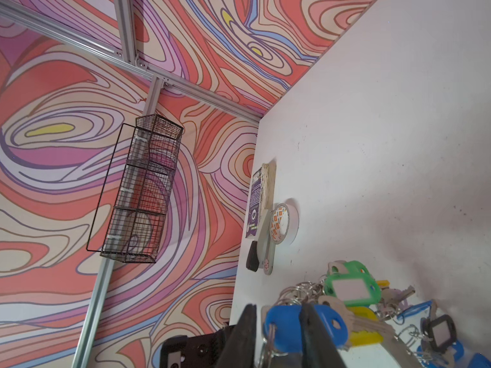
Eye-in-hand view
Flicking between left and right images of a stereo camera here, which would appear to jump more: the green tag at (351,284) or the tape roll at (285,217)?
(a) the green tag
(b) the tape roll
a
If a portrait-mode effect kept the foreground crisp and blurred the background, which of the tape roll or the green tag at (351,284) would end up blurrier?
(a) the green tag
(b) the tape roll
b
